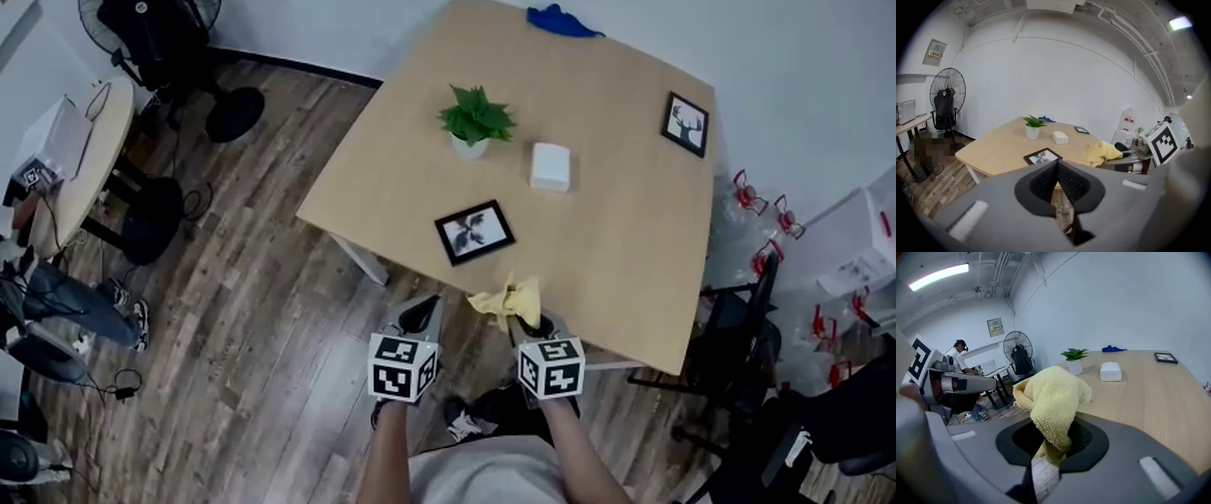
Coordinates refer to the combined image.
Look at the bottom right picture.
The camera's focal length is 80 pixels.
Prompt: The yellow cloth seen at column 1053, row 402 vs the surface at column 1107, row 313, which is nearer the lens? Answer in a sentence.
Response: Depth-wise, of the yellow cloth seen at column 1053, row 402 and the surface at column 1107, row 313, the nearer is the yellow cloth seen at column 1053, row 402.

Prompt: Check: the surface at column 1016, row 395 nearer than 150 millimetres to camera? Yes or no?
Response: Yes

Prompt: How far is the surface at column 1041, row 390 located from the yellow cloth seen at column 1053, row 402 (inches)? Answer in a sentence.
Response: The vector from the surface at column 1041, row 390 to the yellow cloth seen at column 1053, row 402 has a length of 0.7 inches.

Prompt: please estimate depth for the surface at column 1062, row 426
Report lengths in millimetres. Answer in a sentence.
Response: Seen from the camera, the surface at column 1062, row 426 lies at a depth of 74 millimetres.

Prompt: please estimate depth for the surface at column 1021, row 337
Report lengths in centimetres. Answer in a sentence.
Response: Seen from the camera, the surface at column 1021, row 337 lies at a depth of 185.4 centimetres.

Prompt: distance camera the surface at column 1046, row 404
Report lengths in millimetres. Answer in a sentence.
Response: Along the camera's viewing axis, the surface at column 1046, row 404 is 74 millimetres out.

